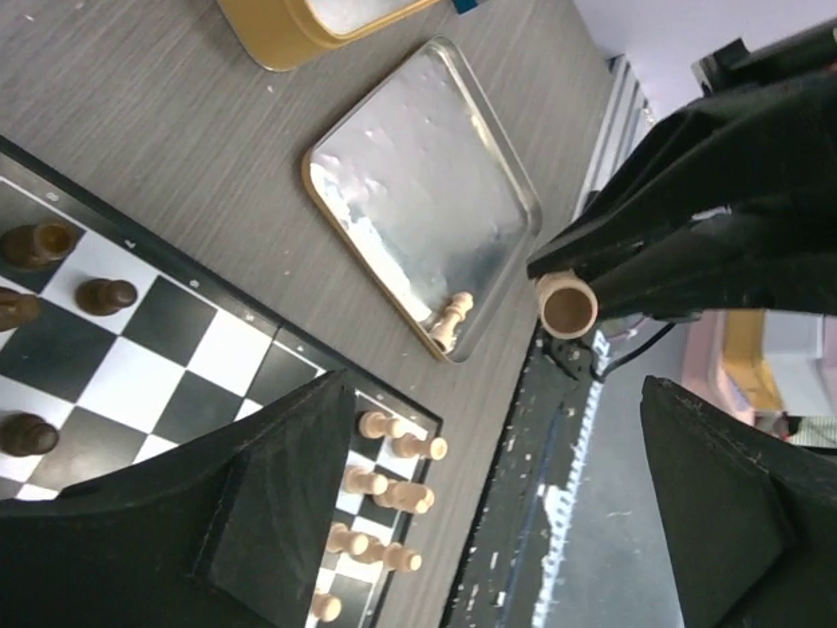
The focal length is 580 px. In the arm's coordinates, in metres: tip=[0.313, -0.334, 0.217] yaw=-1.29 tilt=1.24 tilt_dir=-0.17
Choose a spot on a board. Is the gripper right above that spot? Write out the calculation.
Board: pixel (139, 376)
Where the gripper would land: (179, 386)
Offset right in the image ≈ -0.017 m
Offset up in the image ≈ 0.004 m
Image right, in the arm's axes = (cos(yaw), sin(yaw)) = (cos(-1.29), sin(-1.29)) = (0.277, -0.961)
Image up, in the arm's axes = (-sin(yaw), cos(yaw)) = (0.961, 0.277)
Move = offset right × image right + offset up × image up = -0.017 × (0.277, -0.961) + 0.004 × (0.961, 0.277) = (-0.001, 0.017) m
New position = tip + move = (0.313, -0.334) + (-0.001, 0.017) = (0.312, -0.317) m
Length of the move = √((-0.001)² + 0.017²) = 0.017 m
Lined up (within 0.02 m)? 0.017 < 0.02, so yes
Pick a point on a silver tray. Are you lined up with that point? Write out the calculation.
Silver tray: pixel (415, 180)
Where the gripper would land: (179, 386)
Offset right in the image ≈ 0.154 m
Offset up in the image ≈ 0.147 m
Image right, in the arm's axes = (cos(yaw), sin(yaw)) = (cos(-1.29), sin(-1.29)) = (0.277, -0.961)
Image up, in the arm's axes = (-sin(yaw), cos(yaw)) = (0.961, 0.277)
Move = offset right × image right + offset up × image up = 0.154 × (0.277, -0.961) + 0.147 × (0.961, 0.277) = (0.184, -0.107) m
New position = tip + move = (0.313, -0.334) + (0.184, -0.107) = (0.497, -0.441) m
Length of the move = √(0.184² + (-0.107)²) = 0.213 m
Lined up (within 0.02 m)? 0.213 ≥ 0.02, so no
